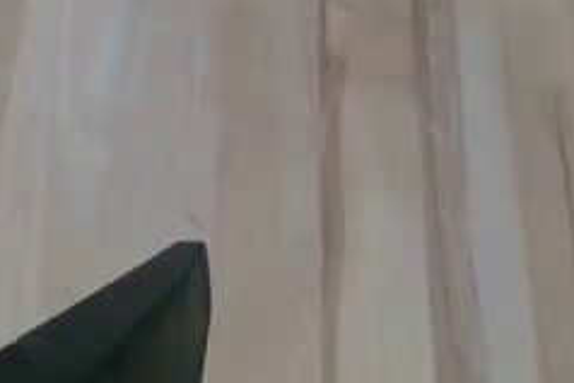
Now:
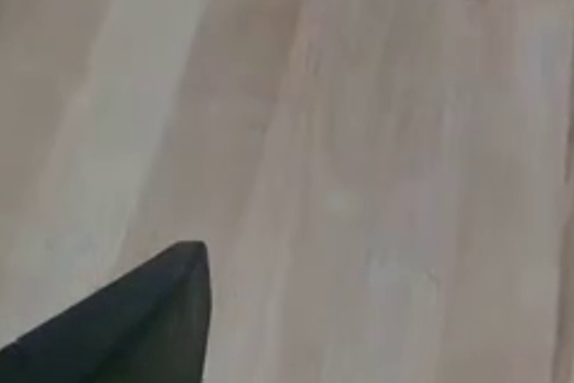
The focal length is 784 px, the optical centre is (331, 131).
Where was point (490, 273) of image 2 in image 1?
[252, 209]
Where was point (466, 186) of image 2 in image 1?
[222, 127]
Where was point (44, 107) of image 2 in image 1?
out of view
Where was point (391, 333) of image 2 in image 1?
hidden
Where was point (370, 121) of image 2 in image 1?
[117, 74]
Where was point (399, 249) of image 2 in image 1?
[157, 198]
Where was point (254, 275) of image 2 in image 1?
[5, 248]
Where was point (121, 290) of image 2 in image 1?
on the gripper
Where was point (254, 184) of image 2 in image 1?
out of view
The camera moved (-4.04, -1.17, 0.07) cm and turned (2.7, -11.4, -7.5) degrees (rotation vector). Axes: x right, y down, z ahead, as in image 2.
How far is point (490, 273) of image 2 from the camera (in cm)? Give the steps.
In image 1: (252, 209)
Lens distortion: small
Corrected for the turn = (252, 209) rotated by (-2.7, 11.4, 7.5) degrees = (396, 246)
Parallax in x = 396 - 490 = -94 px
Pixels from centre = 396 - 331 = 65 px
Depth = (focal length * move right - pixels from centre * move ahead) / parallax = (784 * (-4.04) - 65 * 0.07) / (-94) = (-3167.36 - 4.55) / (-94) = -3171.91 / (-94) = 33.7 cm
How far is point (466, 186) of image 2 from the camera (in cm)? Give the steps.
In image 1: (222, 127)
Lens distortion: small
Corrected for the turn = (222, 127) rotated by (-2.7, 11.4, 7.5) degrees = (377, 160)
Parallax in x = 377 - 466 = -89 px
Pixels from centre = 377 - 331 = 46 px
Depth = (focal length * move right - pixels from centre * move ahead) / parallax = (784 * (-4.04) - 46 * 0.07) / (-89) = (-3167.36 - 3.22) / (-89) = -3170.58 / (-89) = 35.6 cm
